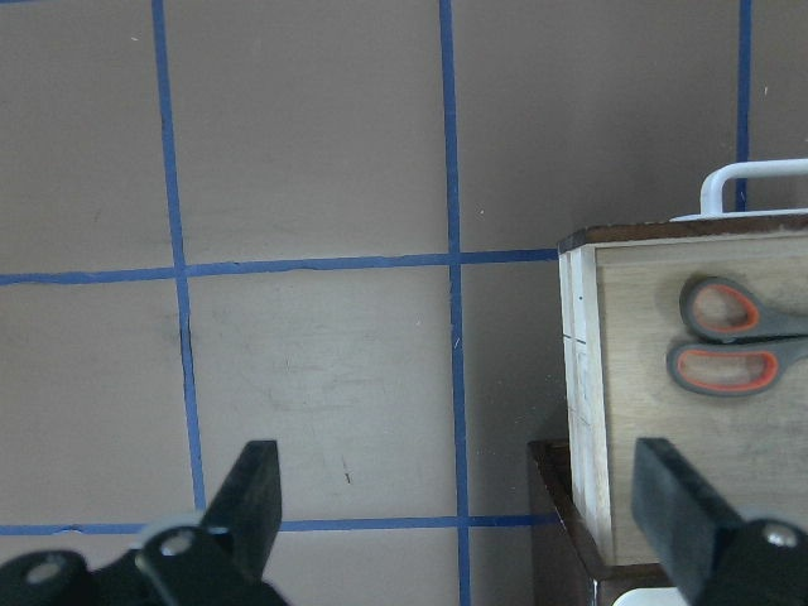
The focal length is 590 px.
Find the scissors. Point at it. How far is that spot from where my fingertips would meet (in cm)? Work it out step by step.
Where the fingertips would meet: pixel (456, 444), depth ≈ 15.9 cm
Scissors: pixel (759, 341), depth ≈ 37.9 cm
Ahead = object depth - fingertip depth = 37.9 - 15.9 = 22.0 cm
Right of the fingertips ≈ 21.1 cm
Down from the fingertips ≈ -1.3 cm
Distance = √(ahead² + right² + down²) = √(22.0² + 21.1² + (-1.3)²) = 30.5 cm
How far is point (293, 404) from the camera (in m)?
0.520
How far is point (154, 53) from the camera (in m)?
0.491
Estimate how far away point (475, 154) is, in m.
0.491
